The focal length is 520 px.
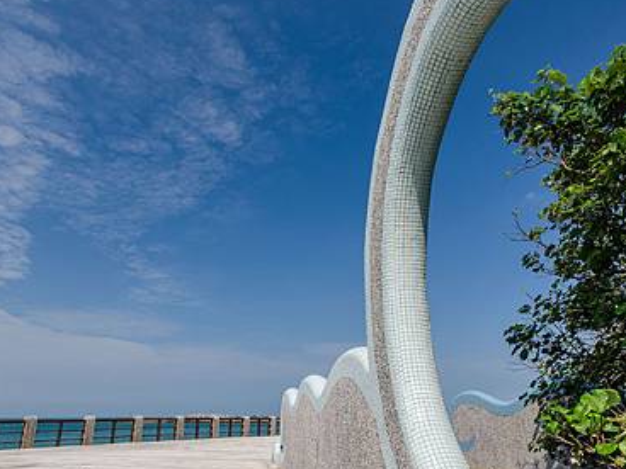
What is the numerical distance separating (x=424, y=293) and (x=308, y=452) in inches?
179

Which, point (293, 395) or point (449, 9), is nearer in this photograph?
point (449, 9)

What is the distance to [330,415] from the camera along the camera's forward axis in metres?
6.56

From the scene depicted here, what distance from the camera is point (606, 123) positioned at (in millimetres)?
4746

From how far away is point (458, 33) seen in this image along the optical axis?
4238mm

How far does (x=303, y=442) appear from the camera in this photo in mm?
8564

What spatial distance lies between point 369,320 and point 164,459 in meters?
11.5

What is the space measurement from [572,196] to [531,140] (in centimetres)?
117

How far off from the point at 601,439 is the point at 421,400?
1.45 metres

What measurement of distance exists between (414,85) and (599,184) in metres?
1.81

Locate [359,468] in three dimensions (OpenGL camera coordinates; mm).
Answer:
(488, -2407, -5121)

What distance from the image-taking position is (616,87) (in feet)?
14.4

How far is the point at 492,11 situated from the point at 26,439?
19173 millimetres

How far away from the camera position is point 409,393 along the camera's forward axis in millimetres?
4170

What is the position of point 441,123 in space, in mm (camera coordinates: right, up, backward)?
(1169, 994, -4675)

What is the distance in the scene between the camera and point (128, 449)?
17.5 meters

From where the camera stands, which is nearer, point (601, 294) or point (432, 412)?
point (432, 412)

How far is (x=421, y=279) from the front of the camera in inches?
187

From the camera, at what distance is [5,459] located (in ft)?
46.3

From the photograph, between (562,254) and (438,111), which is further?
(562,254)

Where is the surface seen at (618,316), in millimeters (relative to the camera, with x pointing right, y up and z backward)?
(2686, -725, -4340)

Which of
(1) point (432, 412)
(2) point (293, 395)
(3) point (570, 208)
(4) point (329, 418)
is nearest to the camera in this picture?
(1) point (432, 412)

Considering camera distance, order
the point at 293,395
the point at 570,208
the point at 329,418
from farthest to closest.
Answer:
the point at 293,395
the point at 329,418
the point at 570,208
